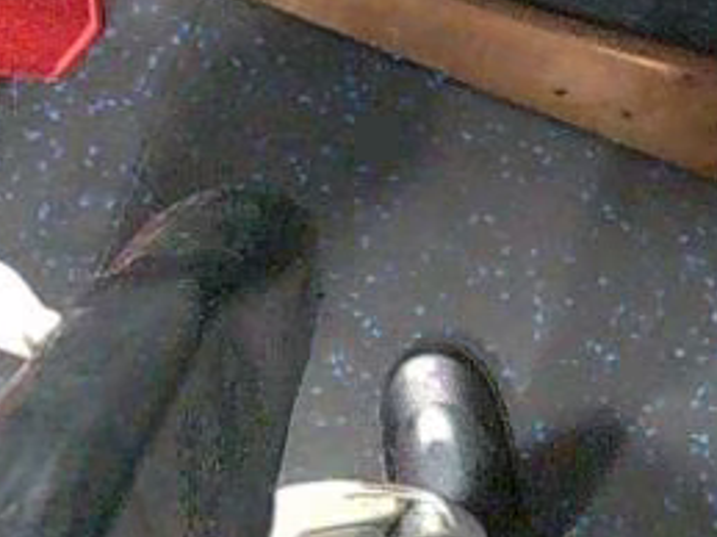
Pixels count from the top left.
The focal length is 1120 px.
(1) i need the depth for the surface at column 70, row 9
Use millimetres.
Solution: 650 millimeters
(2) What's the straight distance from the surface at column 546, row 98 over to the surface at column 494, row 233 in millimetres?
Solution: 102 millimeters
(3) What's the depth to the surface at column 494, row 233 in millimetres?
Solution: 644 millimeters
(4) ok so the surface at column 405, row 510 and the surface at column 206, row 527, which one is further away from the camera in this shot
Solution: The surface at column 405, row 510
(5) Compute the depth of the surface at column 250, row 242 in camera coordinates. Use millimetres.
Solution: 86 millimeters
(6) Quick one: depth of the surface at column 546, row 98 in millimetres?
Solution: 685 millimeters
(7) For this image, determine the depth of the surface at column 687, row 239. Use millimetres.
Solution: 626 millimeters
